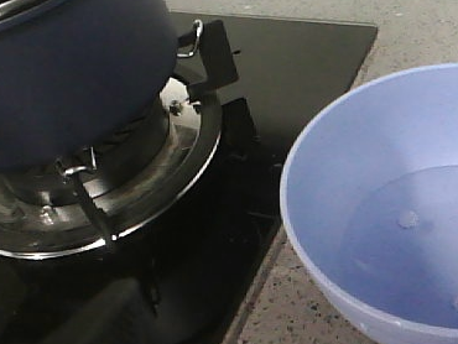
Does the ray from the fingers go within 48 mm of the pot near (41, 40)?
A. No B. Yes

A.

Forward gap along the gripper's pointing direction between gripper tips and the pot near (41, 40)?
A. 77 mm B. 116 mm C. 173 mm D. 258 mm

C.

